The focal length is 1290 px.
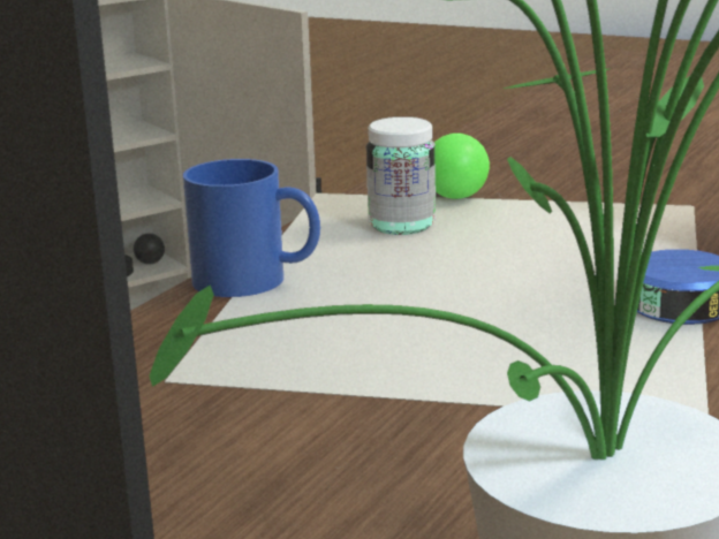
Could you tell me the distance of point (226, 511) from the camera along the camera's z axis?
0.779m

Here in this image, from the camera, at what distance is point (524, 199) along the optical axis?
1.330 m

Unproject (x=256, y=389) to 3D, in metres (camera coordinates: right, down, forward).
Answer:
(-0.075, 0.087, 0.935)

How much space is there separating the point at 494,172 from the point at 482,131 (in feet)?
0.565

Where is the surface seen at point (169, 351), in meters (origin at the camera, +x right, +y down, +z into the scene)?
(-0.068, 0.030, 0.463)

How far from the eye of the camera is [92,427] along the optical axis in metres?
0.388

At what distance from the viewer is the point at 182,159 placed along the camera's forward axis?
2612mm

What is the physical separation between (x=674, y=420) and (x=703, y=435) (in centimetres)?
1.8

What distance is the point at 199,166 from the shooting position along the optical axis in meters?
1.128

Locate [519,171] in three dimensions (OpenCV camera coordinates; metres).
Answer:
(0.067, -0.042, 0.547)

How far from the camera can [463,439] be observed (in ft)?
2.809

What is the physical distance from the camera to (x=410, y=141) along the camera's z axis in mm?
1203

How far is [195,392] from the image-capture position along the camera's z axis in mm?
934

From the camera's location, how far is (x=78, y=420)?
0.392m
